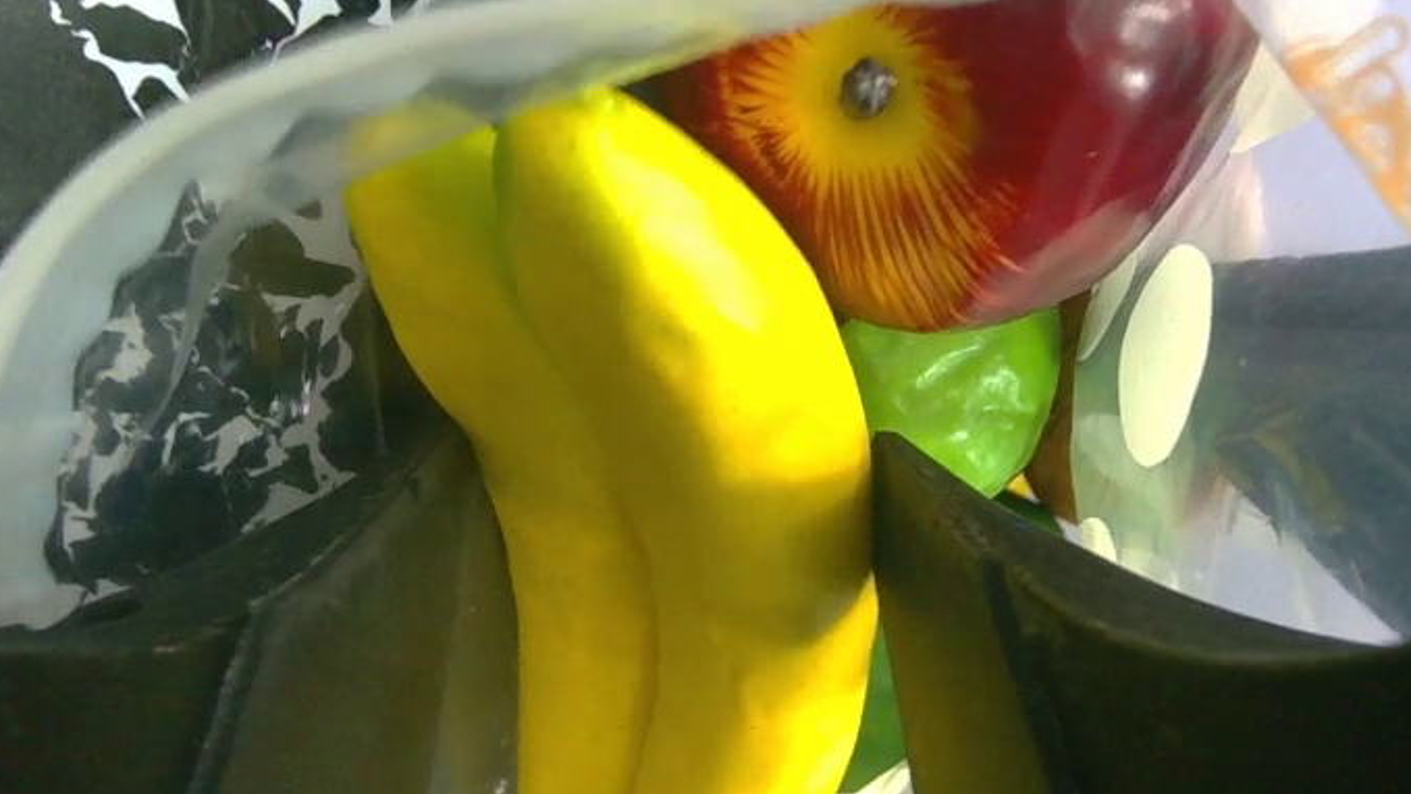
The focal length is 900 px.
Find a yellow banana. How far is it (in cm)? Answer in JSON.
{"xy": [672, 302], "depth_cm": 10.3}
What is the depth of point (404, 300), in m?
0.118
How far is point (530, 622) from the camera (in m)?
0.135
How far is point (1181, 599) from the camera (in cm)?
8.0
